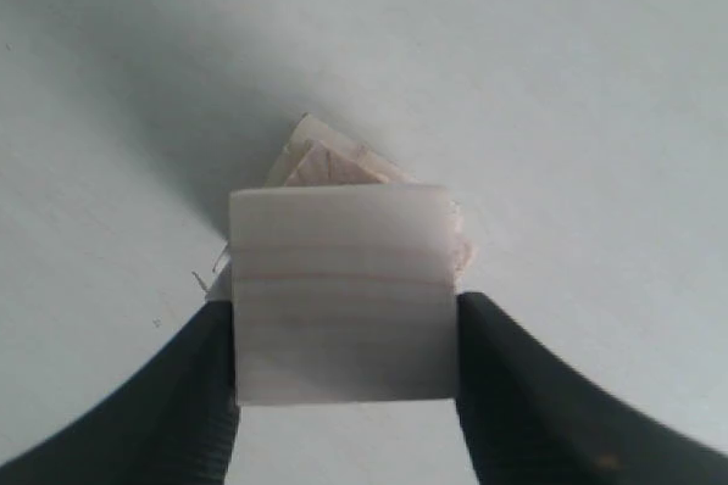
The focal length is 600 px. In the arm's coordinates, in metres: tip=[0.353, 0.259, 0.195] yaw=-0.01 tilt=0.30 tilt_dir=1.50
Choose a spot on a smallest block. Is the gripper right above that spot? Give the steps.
Smallest block: pixel (343, 283)
Going straight down, the gripper lands at: (343, 343)
Gap right in the picture ≈ -0.001 m
Gap up in the picture ≈ 0.014 m
Picture right, in the arm's axes = (cos(yaw), sin(yaw)) = (cos(-0.01), sin(-0.01)) = (1.000, -0.010)
Picture up, in the arm's axes = (-sin(yaw), cos(yaw)) = (0.010, 1.000)
Move = gap right × picture right + gap up × picture up = -0.001 × (1.000, -0.010) + 0.014 × (0.010, 1.000) = (-0.001, 0.014) m
New position = tip + move = (0.353, 0.259) + (-0.001, 0.014) = (0.352, 0.273) m
Distance to move = √((-0.001)² + 0.014²) = 0.014 m
Lined up (within 0.02 m)? 0.014 < 0.02, so yes
